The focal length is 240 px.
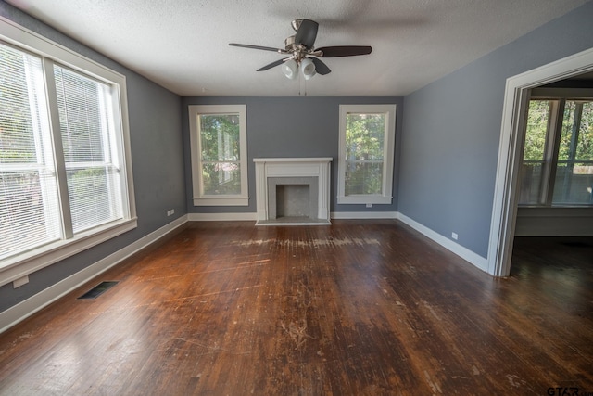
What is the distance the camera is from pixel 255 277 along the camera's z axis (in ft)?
9.16

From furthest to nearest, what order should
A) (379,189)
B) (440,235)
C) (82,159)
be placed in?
(379,189) → (440,235) → (82,159)

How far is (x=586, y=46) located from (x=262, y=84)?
375 cm

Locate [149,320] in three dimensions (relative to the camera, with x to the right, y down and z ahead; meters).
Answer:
(-1.24, 1.03, 2.04)

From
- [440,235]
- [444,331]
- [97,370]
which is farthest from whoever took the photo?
[440,235]

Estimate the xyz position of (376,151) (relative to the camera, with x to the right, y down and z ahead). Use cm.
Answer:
(177, -102, 534)

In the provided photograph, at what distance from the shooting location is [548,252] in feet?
11.4

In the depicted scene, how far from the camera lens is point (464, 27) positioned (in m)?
2.33

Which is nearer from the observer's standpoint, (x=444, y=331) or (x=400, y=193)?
(x=444, y=331)

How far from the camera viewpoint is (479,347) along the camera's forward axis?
1.74 metres

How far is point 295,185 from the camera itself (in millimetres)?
5480

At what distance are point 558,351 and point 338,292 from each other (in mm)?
1603

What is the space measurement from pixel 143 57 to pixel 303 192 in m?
3.61

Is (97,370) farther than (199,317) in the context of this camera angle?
No

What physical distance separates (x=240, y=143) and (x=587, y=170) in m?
6.23

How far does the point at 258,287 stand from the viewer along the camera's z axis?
256cm

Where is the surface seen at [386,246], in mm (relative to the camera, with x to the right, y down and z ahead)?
(1418, 756, 3799)

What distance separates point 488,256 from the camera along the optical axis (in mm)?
2898

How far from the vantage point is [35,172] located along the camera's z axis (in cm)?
222

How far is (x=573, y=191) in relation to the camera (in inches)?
163

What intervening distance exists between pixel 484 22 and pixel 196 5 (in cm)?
257

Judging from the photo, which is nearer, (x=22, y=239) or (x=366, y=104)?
(x=22, y=239)

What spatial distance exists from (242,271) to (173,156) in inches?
118
